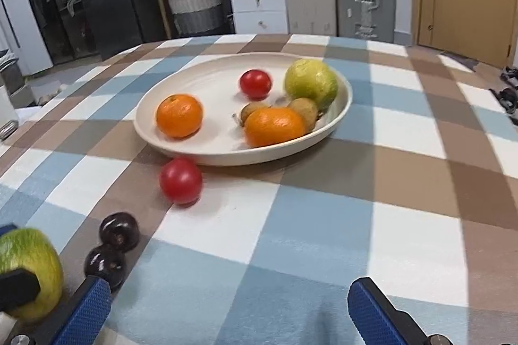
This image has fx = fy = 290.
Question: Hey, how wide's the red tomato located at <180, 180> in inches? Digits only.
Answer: 1.1

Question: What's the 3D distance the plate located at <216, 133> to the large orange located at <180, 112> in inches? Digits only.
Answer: 1.4

